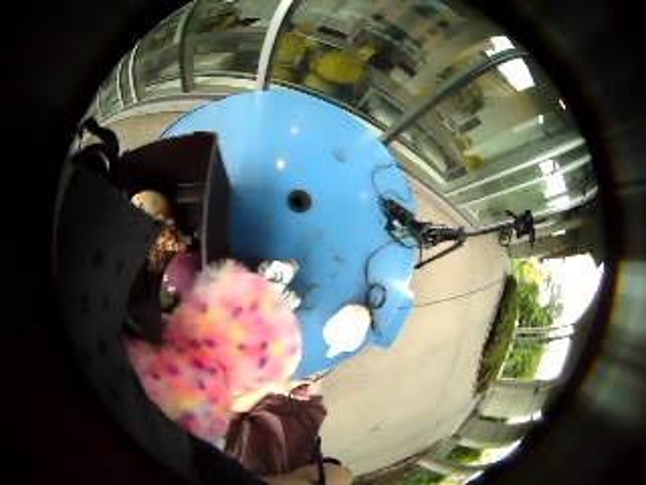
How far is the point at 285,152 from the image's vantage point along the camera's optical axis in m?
0.443

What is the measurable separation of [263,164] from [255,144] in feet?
0.272

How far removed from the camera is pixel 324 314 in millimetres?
405

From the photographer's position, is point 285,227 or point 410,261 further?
point 410,261

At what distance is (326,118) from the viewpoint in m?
0.528

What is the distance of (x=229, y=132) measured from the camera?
1.231 feet

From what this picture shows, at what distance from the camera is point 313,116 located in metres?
0.509

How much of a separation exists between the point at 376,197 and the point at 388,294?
0.363 metres

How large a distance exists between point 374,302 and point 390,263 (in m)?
0.152

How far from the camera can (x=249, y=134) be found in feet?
1.321

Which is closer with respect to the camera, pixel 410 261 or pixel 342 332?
pixel 342 332

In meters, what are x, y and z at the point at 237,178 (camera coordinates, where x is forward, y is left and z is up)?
(0.375, 0.255, 0.155)

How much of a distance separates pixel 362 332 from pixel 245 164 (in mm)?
602

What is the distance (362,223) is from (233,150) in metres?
0.477

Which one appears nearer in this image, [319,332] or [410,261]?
[319,332]

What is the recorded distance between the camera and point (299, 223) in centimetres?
42.6

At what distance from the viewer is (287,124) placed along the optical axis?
460 mm

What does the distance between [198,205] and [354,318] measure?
0.535m

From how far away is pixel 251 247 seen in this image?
0.366 metres

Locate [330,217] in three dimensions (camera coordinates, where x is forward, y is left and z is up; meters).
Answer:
(0.465, -0.007, 0.051)

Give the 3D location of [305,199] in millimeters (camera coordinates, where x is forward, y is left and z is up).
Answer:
(438, 65, 102)
